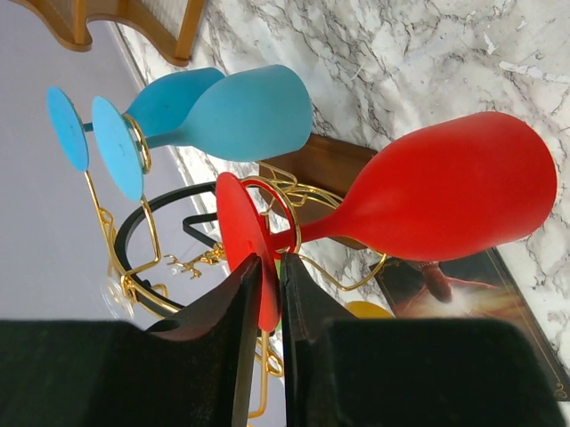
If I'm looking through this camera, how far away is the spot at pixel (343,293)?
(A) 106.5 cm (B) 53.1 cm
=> (B)
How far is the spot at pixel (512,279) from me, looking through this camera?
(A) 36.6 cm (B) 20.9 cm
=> (A)
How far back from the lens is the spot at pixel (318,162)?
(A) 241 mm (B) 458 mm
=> (B)
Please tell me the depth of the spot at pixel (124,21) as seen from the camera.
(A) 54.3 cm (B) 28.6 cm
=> (A)
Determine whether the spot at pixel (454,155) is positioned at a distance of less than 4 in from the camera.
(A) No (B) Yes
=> (A)
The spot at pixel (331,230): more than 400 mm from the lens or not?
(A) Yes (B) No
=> (B)
